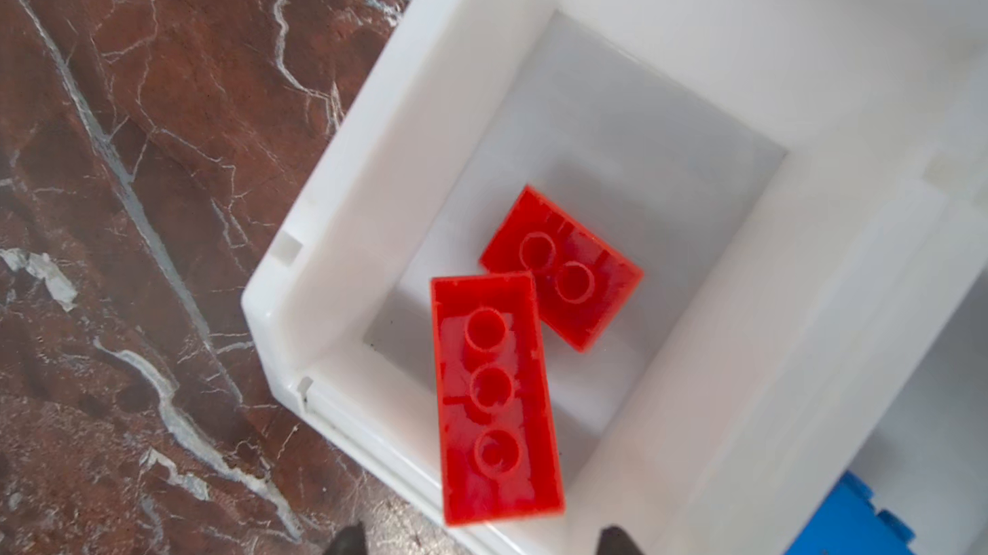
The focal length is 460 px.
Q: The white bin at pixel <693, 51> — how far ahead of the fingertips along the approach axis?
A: 10.2 cm
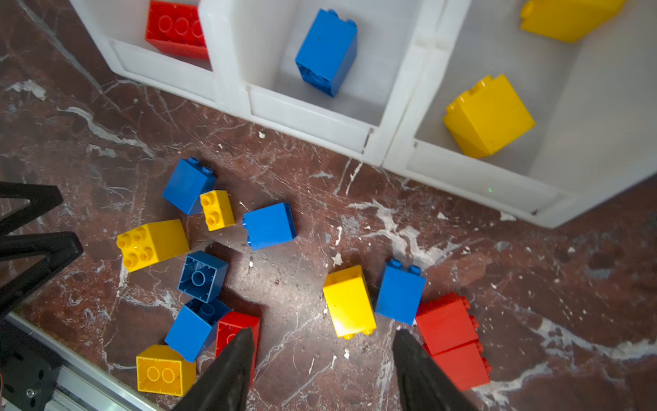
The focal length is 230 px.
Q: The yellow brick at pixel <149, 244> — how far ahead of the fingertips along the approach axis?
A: 9.6 cm
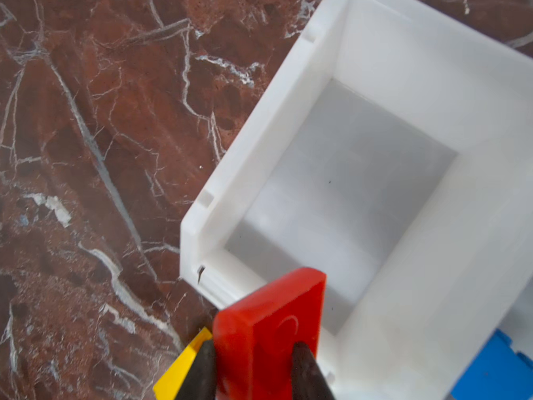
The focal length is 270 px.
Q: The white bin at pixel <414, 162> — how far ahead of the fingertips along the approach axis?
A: 11.4 cm
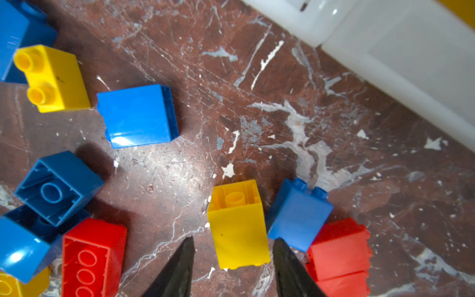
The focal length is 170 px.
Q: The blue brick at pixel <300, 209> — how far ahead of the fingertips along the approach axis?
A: 2.1 cm
